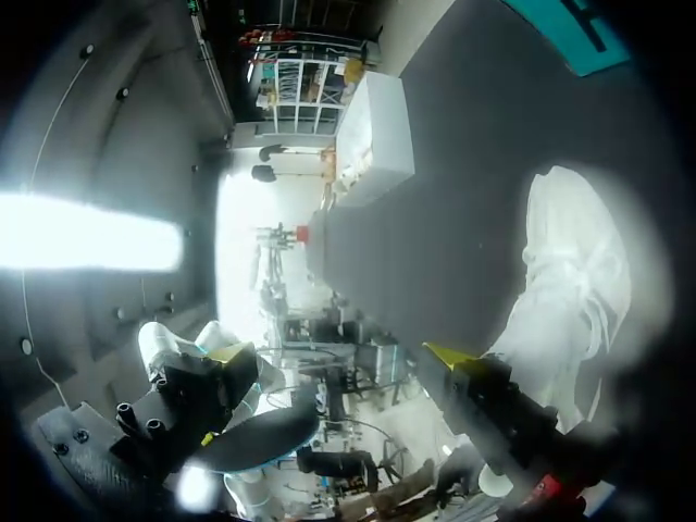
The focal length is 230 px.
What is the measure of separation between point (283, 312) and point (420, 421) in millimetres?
1562

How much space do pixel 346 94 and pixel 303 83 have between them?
1.165 meters

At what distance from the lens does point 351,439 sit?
354.0 centimetres

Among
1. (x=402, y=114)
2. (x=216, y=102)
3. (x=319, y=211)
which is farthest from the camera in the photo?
(x=216, y=102)

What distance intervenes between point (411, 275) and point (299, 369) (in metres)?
1.970

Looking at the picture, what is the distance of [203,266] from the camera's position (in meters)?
4.246

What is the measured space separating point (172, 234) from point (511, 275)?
4354 millimetres

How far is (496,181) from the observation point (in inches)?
9.35

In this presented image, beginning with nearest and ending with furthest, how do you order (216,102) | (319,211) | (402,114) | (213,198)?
(402,114) < (319,211) < (216,102) < (213,198)

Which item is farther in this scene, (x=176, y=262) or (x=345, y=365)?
(x=176, y=262)

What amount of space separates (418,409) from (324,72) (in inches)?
173.08

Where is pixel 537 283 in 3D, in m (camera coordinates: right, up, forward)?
(0.138, -0.014, 0.117)

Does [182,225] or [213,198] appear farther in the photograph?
[213,198]

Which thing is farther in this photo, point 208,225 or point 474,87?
point 208,225

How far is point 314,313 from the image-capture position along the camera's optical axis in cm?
429.8

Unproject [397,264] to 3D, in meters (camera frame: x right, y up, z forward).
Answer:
(0.139, -0.002, 0.560)

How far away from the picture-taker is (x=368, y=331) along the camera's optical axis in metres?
2.263

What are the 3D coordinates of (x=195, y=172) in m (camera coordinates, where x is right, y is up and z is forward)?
(-3.003, 1.880, 3.767)

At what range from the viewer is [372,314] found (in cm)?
75.0

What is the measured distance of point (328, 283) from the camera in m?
1.637

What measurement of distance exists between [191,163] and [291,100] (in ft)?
7.550

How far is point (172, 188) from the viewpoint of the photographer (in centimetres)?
305.4

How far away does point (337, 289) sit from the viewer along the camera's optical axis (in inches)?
52.15
